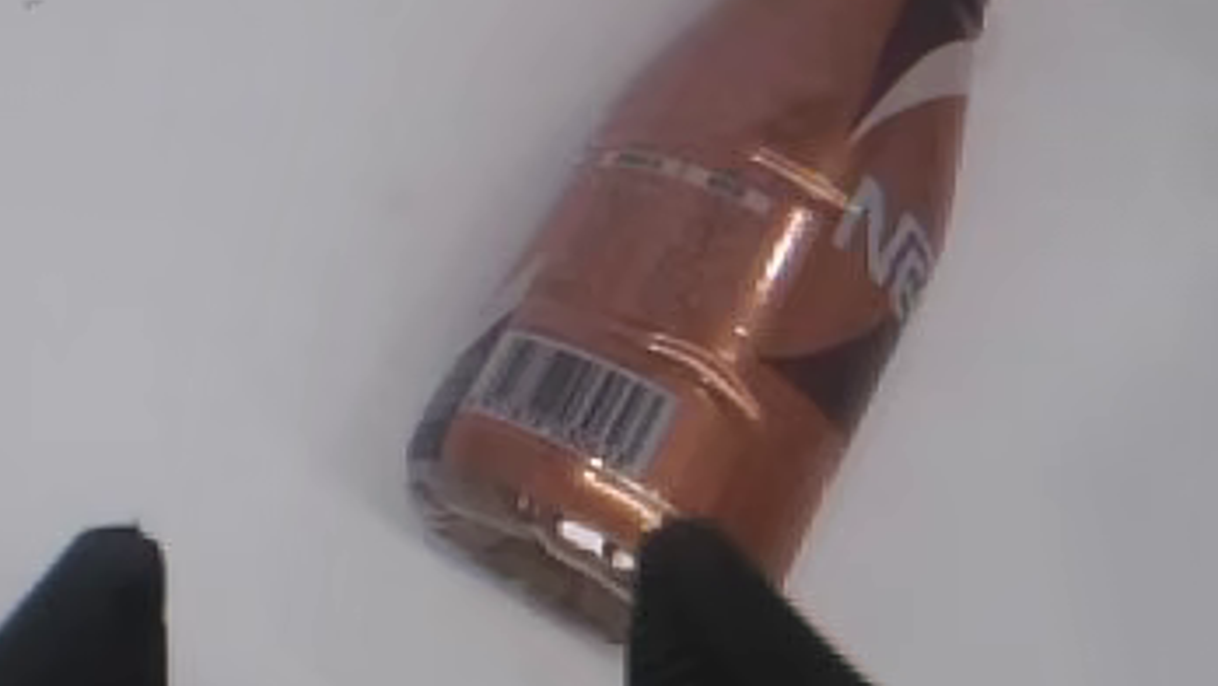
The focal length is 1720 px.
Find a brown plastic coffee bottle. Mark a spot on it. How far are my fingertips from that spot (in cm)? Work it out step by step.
Where the fingertips would meet: pixel (402, 646), depth: about 12.0 cm
Brown plastic coffee bottle: pixel (705, 306), depth: about 23.9 cm
Ahead = object depth - fingertip depth = 23.9 - 12.0 = 11.9 cm
Right of the fingertips: about 4.4 cm
Down from the fingertips: about -1.6 cm
Distance = sqrt(ahead^2 + right^2 + down^2) = sqrt(11.9^2 + 4.4^2 + (-1.6)^2) = 12.8 cm
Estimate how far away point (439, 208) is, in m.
0.301
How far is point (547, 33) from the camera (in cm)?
31.3
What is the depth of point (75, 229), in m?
0.296
